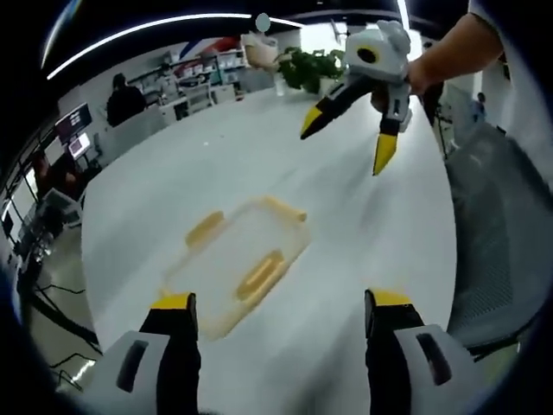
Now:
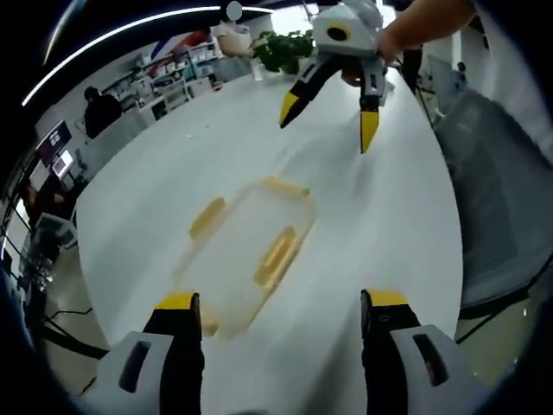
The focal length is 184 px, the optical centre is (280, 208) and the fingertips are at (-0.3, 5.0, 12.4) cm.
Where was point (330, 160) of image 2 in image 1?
[334, 186]
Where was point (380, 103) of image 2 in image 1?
[400, 128]
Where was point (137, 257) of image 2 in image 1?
[133, 253]
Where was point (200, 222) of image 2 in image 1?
[196, 231]
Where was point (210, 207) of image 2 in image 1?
[208, 219]
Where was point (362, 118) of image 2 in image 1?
[380, 140]
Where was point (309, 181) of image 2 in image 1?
[309, 205]
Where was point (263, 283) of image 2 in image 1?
[242, 299]
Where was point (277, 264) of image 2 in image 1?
[259, 284]
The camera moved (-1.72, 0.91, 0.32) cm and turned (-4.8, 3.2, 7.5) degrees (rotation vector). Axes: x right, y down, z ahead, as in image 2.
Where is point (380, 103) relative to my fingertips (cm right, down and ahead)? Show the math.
Match in image 1: (400, 128)
Lens distortion: too large to triangulate
Depth: about 17.2 cm
Right of the camera: about 12.1 cm
Down from the camera: about -12.8 cm
Offset = (right, down, depth) - fingertips = (12.1, -12.8, 17.2) - (-0.3, 5.0, 12.4) = (12.4, -17.8, 4.8) cm
Would closing now pinch that exact spot? no
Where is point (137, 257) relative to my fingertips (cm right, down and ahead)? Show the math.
Match in image 1: (133, 253)
Lens distortion: too large to triangulate
Depth: about 21.0 cm
Right of the camera: about -21.8 cm
Down from the camera: about 7.4 cm
Offset = (right, down, depth) - fingertips = (-21.8, 7.4, 21.0) - (-0.3, 5.0, 12.4) = (-21.5, 2.4, 8.6) cm
Would closing now pinch that exact spot? no
